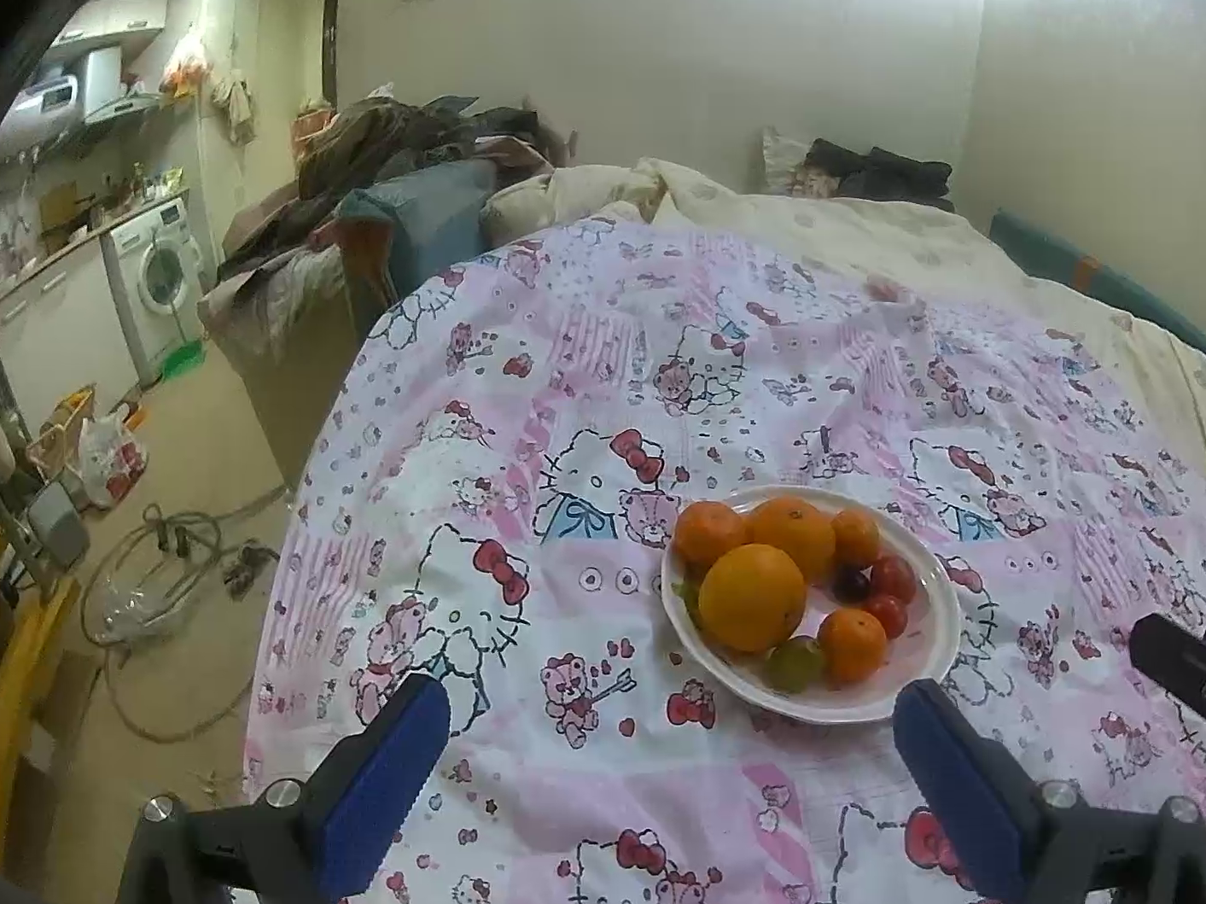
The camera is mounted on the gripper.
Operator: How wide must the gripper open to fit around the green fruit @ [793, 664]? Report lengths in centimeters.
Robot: 3.4 cm.
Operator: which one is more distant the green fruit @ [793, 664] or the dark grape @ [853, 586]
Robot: The dark grape.
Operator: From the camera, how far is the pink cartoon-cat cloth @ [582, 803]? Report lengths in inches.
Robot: 8.8 in.
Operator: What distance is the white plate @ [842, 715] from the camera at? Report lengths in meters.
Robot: 0.253 m.
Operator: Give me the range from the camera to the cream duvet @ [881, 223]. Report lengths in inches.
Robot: 42.9 in.
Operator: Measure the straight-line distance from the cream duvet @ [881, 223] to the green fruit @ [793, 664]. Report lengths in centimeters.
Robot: 126.4 cm.
